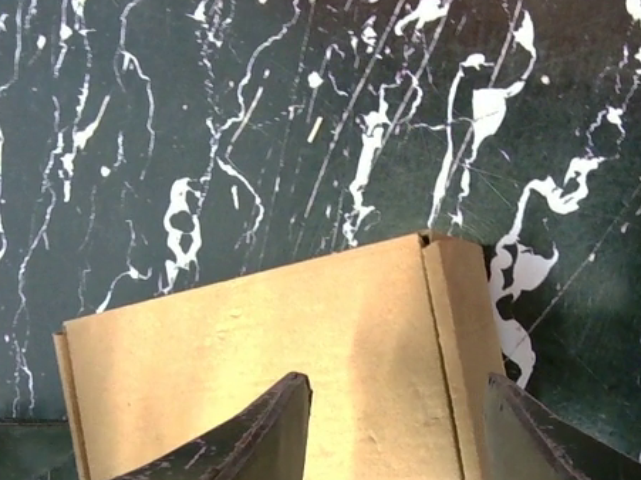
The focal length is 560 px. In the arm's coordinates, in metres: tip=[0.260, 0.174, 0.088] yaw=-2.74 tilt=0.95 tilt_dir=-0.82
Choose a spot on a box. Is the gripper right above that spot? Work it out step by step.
Box: at (388, 321)
Where the gripper would land: (430, 380)
Gap right in the picture ≈ -0.014 m
Gap up in the picture ≈ 0.018 m
Picture right, in the arm's axes = (cos(yaw), sin(yaw)) = (cos(-2.74), sin(-2.74)) = (-0.920, -0.391)
Picture up, in the arm's axes = (-sin(yaw), cos(yaw)) = (0.391, -0.920)
Move = gap right × picture right + gap up × picture up = -0.014 × (-0.920, -0.391) + 0.018 × (0.391, -0.920) = (0.020, -0.011) m
Goal = tip + move = (0.260, 0.174) + (0.020, -0.011) = (0.280, 0.163) m
Length of the move = √(0.020² + (-0.011)²) = 0.023 m
Lined up (within 0.02 m)? 0.023 ≥ 0.02, so no
